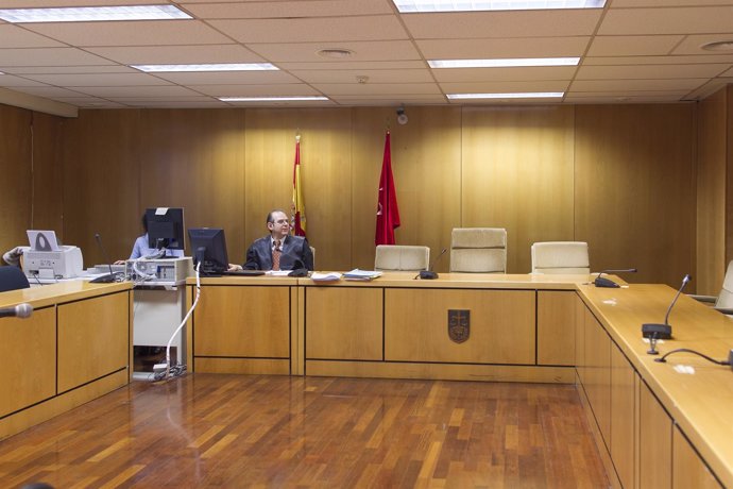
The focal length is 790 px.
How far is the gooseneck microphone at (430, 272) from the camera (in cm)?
627.3
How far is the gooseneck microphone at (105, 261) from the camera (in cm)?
600.0
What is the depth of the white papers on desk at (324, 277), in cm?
619.1
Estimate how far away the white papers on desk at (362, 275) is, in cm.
623.4
